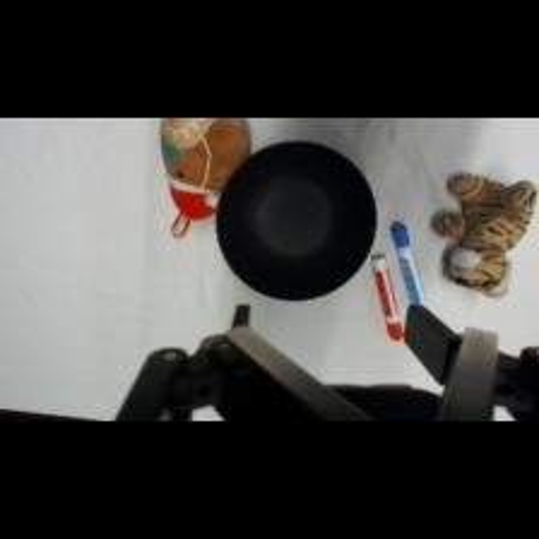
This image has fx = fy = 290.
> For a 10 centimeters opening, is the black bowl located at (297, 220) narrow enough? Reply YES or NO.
NO
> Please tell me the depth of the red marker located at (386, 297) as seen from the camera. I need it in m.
0.386 meters
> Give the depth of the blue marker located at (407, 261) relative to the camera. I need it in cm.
37.2 centimeters
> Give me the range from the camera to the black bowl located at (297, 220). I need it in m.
0.376 meters
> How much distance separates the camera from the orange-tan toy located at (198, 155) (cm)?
29.7 centimeters
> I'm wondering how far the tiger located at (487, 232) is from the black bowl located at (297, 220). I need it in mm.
208 millimeters
